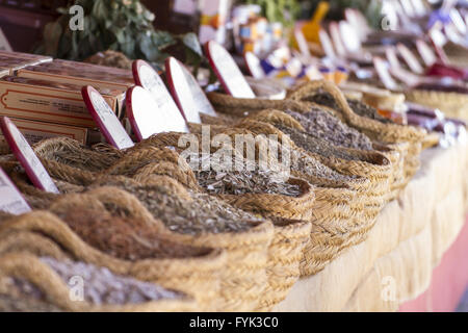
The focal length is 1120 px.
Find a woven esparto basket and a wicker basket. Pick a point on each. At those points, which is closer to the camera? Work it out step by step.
Woven esparto basket: at (354, 167), depth ≈ 247.9 cm
Wicker basket: at (235, 245), depth ≈ 188.6 cm
Compare the depths: 188.6 < 247.9
Closer to the camera: wicker basket
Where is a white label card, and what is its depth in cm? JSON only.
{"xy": [158, 100], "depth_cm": 263.3}
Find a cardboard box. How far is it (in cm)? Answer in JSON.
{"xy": [80, 74], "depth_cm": 268.1}
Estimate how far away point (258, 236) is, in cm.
190.6
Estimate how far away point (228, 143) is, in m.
2.372
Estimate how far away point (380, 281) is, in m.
2.995
